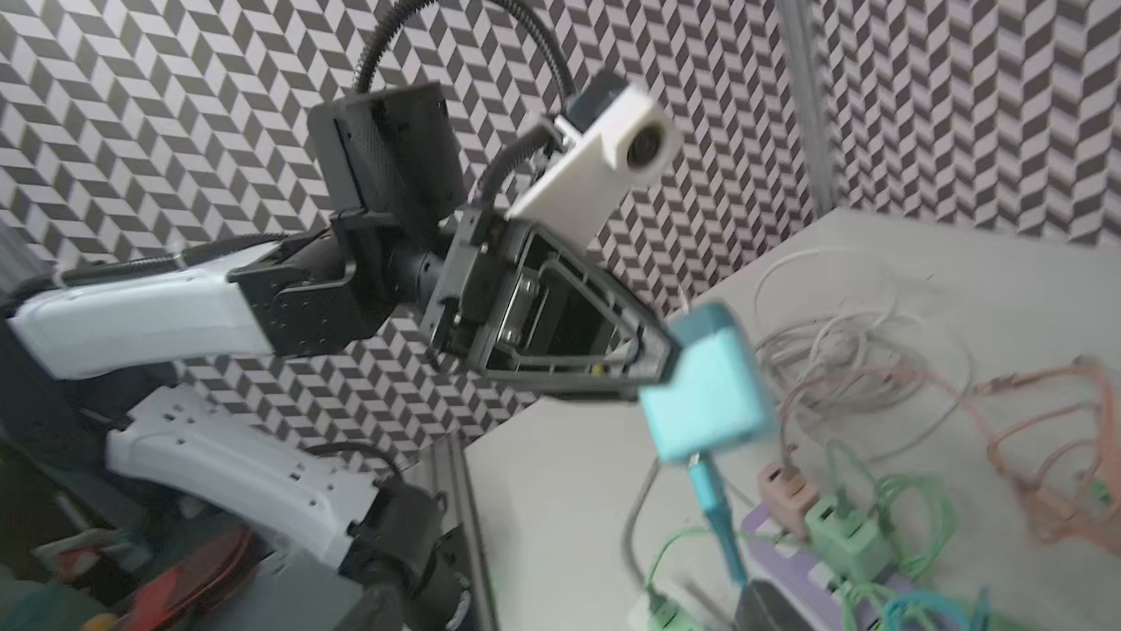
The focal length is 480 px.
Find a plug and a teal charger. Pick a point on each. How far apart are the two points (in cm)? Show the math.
Plug: pixel (850, 544), depth ≈ 29.3 cm
Teal charger: pixel (712, 410), depth ≈ 16.6 cm
Gap across the image ≈ 15.6 cm
Depth gap = 29.3 − 16.6 = 12.7 cm
Distance = √(gap across the image² + depth gap²) = √(15.6² + 12.7²) = 20.1 cm
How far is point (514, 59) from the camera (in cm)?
62.1
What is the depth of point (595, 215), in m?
0.23
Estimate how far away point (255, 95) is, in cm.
54.8
